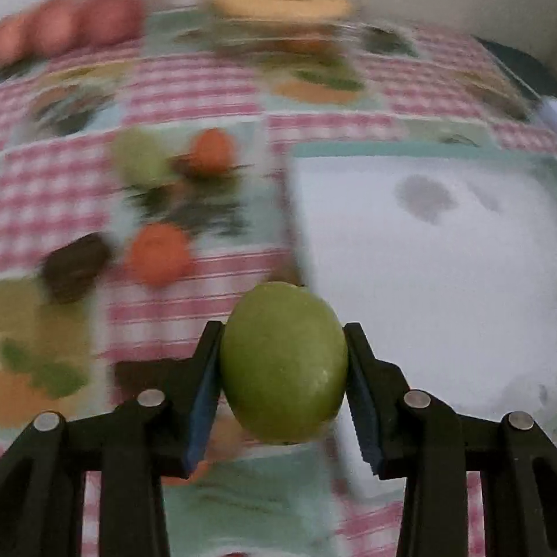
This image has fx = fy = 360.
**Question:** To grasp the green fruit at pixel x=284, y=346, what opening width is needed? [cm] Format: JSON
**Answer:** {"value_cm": 3.5}

